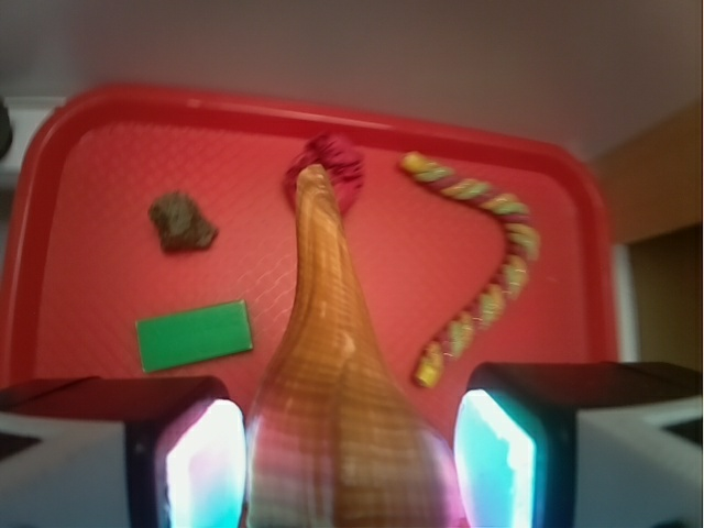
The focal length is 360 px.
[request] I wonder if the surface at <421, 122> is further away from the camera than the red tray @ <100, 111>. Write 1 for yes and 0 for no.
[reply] 1
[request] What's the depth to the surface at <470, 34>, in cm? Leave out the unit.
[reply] 20.0
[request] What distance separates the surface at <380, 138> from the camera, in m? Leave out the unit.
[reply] 0.259
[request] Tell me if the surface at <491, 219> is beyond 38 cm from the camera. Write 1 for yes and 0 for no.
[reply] 0
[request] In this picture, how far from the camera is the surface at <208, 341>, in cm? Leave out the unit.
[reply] 20.2
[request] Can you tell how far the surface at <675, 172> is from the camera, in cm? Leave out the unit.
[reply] 22.8
